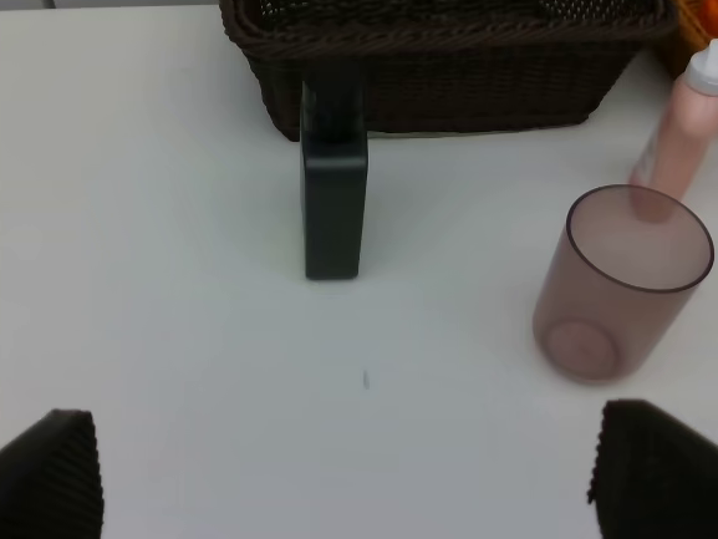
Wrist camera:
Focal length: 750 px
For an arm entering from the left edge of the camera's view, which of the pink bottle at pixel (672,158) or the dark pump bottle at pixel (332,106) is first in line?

the dark pump bottle

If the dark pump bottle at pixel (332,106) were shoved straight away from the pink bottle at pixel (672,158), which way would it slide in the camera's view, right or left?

left

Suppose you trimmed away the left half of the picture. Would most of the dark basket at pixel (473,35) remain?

yes

